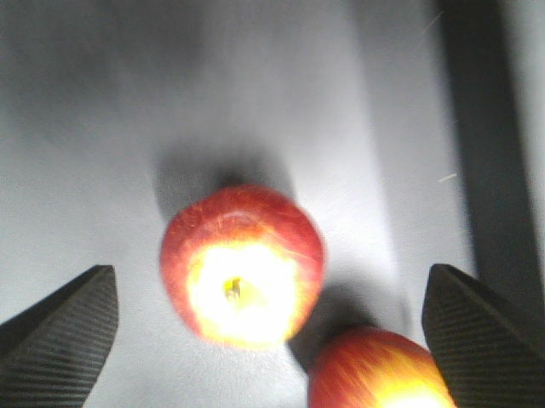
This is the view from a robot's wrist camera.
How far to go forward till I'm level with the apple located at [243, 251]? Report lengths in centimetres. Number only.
3.5
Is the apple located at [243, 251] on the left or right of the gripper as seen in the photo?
left
